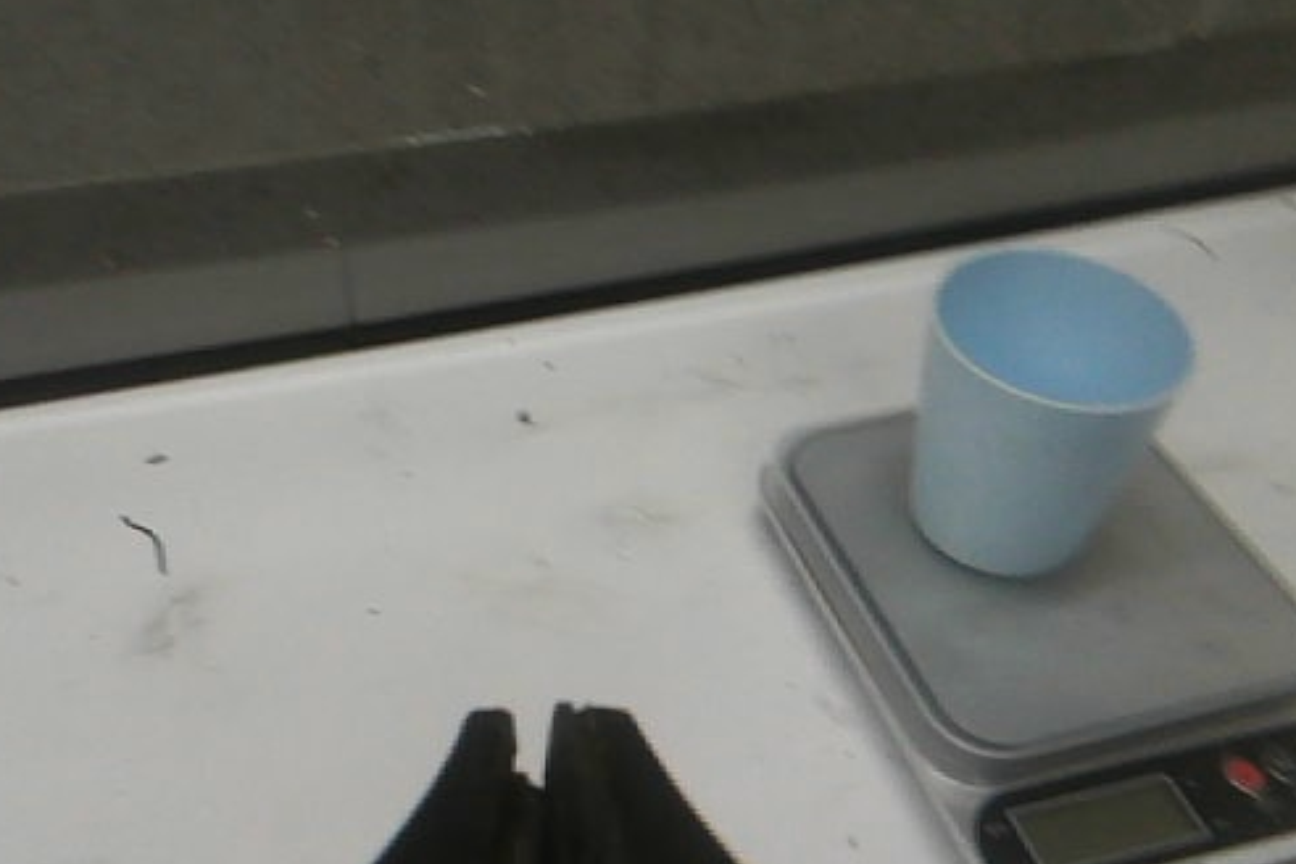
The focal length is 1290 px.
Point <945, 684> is 3.6 cm above the table.
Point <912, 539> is 3.7 cm above the table.
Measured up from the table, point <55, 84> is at 10.9 cm.
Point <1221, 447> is 0.0 cm above the table.
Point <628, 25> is 10.9 cm above the table.
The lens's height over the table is 34.9 cm.
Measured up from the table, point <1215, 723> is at 2.5 cm.
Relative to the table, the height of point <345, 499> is 0.0 cm.
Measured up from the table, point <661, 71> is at 9.4 cm.
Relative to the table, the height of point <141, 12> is 13.1 cm.
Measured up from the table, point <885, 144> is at 6.5 cm.
